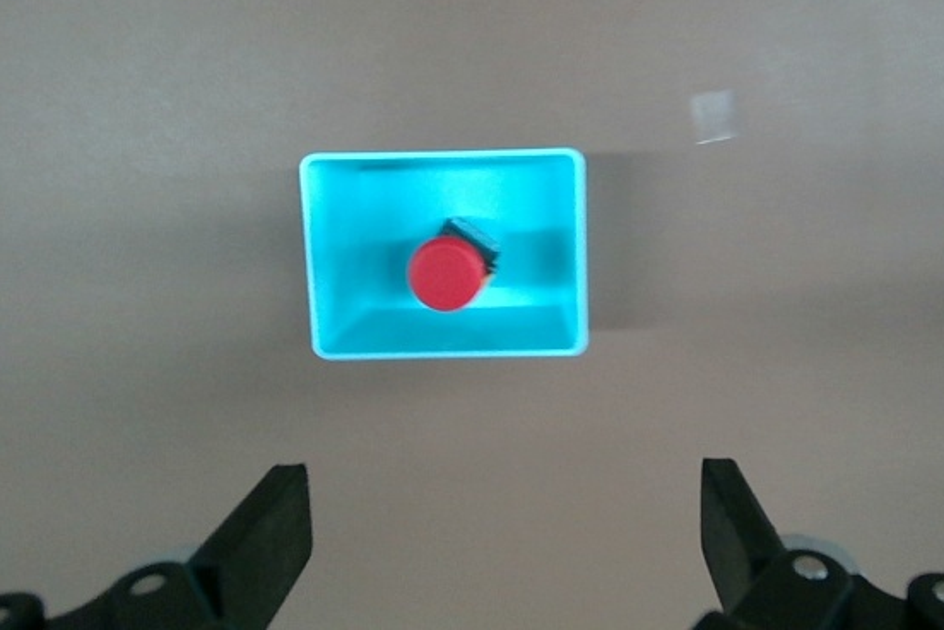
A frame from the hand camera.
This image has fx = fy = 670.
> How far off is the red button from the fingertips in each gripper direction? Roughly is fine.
Left 0.04 metres, then up 0.02 metres, then forward 0.17 metres
